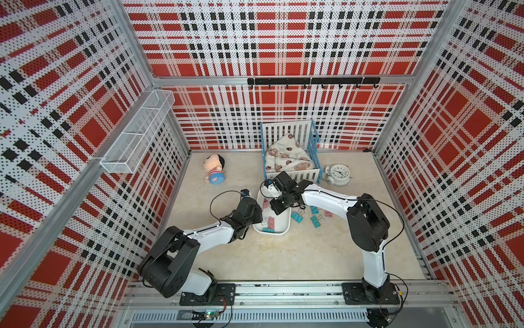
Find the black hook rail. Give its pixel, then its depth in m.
(359, 82), 0.903 m
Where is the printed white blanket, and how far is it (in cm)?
(286, 155), 118.5 cm
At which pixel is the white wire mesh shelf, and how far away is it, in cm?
(126, 153), 70.4 cm
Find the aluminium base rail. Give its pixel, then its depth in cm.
(257, 303), 74.2 cm
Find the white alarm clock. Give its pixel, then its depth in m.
(337, 174), 1.069 m
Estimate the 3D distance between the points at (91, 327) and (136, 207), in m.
0.39
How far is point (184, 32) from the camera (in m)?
0.78
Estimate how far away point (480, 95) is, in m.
0.65
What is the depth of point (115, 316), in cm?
71.2
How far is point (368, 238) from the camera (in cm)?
50.3
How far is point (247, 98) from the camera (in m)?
1.02
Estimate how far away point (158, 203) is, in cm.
98.2
